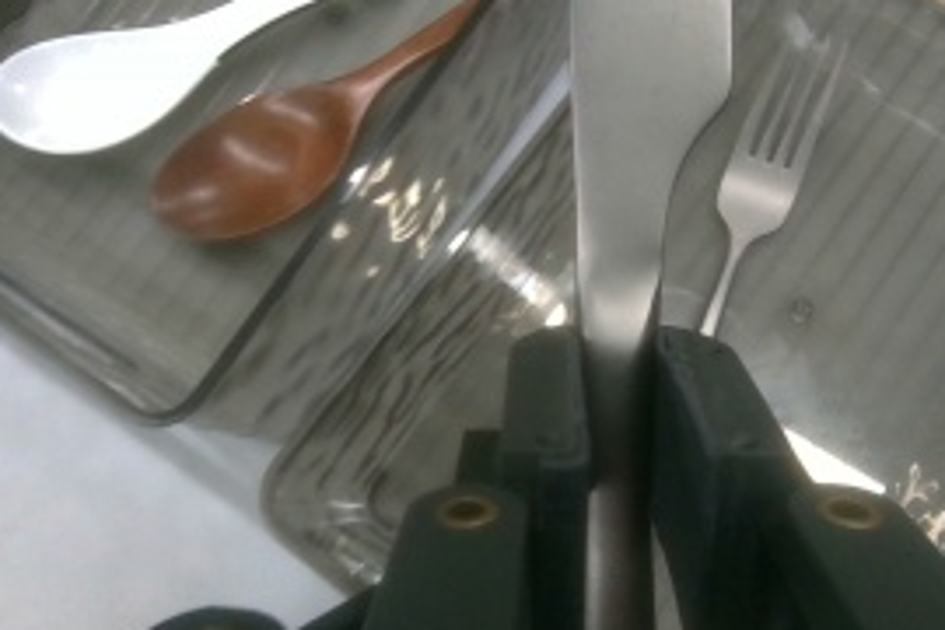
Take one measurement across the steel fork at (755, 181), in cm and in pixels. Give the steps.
Actual size ≈ 2.3 cm
Edge pixels: (725, 170), (794, 196)
Size in the image = sqrt((794 - 725)^2 + (196 - 170)^2) = 74 px
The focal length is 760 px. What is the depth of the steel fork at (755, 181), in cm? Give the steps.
Distance from the camera = focal length * actual size / size in the image = 760 * 2.3 / 74 = 23.6 cm
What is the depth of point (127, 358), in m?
0.24
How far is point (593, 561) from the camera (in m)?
0.09
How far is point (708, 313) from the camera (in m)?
0.24
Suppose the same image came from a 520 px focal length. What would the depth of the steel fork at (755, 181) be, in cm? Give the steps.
Distance from the camera = focal length * actual size / size in the image = 520 * 2.3 / 74 = 16.2 cm
